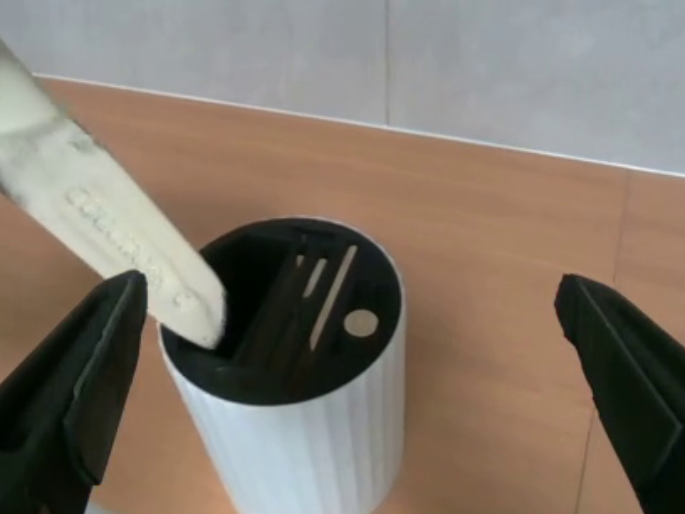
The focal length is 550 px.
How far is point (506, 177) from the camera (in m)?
0.684
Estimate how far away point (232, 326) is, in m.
0.337
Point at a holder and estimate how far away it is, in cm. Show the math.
Pixel: (291, 412)
Edges: (196, 425), (405, 325)
Span in pixels = √((405 - 196)² + (425 - 325)²) = 232 px
Physical span ≈ 13.7 cm
Distance from the camera = focal length × physical span / span in pixels = 550 × 13.7 / 232 = 32.5 cm
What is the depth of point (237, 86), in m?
0.811
